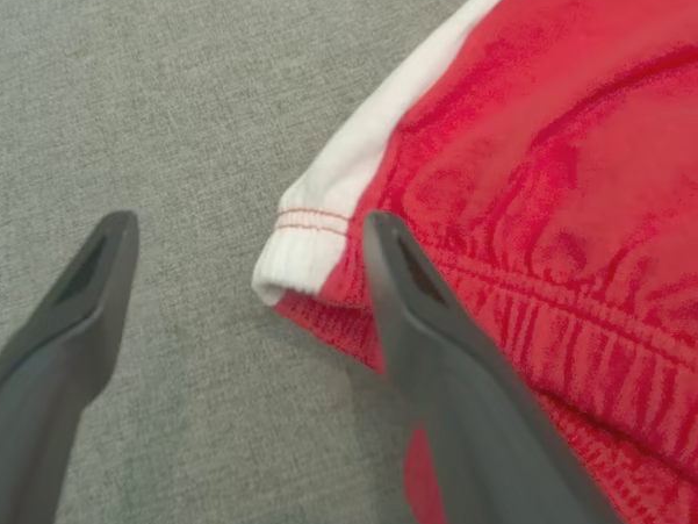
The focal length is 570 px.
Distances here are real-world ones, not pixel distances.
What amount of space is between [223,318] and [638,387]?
9.0 cm

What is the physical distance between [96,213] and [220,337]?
0.182 feet

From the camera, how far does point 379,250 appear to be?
0.098 m

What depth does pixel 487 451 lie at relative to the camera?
0.239ft

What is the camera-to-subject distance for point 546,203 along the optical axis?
0.417 ft

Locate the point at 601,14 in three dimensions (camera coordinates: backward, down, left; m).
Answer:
(-0.146, -0.061, -0.061)

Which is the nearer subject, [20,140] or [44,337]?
[44,337]

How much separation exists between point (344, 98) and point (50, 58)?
11.1cm

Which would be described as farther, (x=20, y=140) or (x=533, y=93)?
(x=20, y=140)

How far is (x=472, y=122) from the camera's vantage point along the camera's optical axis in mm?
137

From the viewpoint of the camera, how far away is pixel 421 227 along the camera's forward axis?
127 millimetres

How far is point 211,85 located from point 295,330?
0.088m

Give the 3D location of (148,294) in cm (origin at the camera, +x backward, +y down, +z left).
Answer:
(-15.0, 0.9, 5.4)

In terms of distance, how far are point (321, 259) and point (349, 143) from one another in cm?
2.9

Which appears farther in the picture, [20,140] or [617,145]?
[20,140]

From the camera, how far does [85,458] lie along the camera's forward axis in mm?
134

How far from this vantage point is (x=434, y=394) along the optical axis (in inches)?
3.27

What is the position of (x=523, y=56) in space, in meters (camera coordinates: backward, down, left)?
(-0.143, -0.050, -0.042)

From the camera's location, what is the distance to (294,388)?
14.2 centimetres

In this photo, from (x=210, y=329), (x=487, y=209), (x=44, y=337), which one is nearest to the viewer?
(x=44, y=337)

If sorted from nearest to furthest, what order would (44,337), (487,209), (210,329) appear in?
(44,337) < (487,209) < (210,329)

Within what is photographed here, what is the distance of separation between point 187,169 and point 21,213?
5.4 cm

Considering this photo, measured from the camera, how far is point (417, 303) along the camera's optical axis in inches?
3.48
